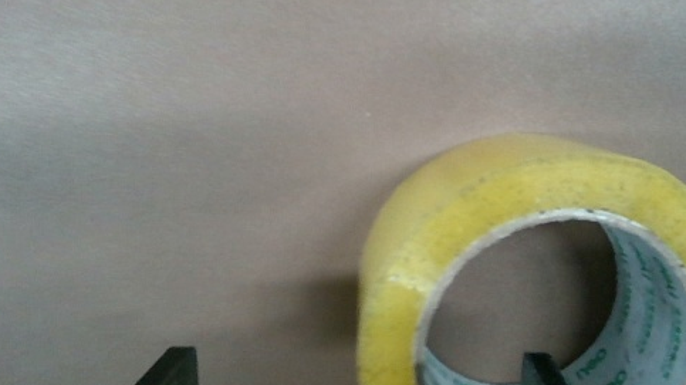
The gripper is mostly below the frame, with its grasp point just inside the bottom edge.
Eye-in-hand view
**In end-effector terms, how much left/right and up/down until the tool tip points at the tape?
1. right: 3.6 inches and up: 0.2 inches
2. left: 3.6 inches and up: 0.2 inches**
1. right: 3.6 inches and up: 0.2 inches

